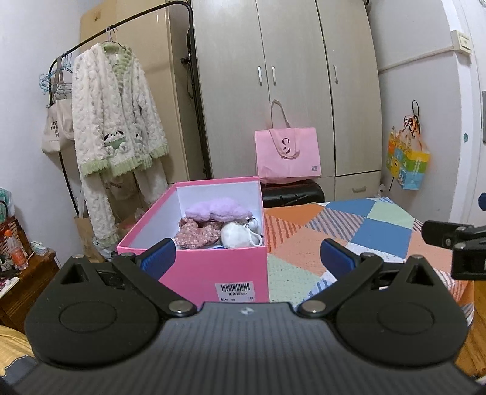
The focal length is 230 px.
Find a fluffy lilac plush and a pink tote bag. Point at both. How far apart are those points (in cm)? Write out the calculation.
Fluffy lilac plush: at (221, 209), depth ≈ 39.3 cm
Pink tote bag: at (287, 154), depth ≈ 109.1 cm
Offset in the image plane ≈ 32.0 cm
Depth offset = 109.1 − 39.3 = 69.8 cm
Total distance = √(offset in the image plane² + depth offset²) = √(32.0² + 69.8²) = 76.8 cm
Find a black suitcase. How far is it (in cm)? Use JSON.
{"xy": [302, 192], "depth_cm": 105.6}
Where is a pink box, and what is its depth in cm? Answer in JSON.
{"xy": [198, 273], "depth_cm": 26.8}
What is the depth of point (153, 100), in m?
1.097
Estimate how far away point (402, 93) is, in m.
0.925
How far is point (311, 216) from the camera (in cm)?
54.4
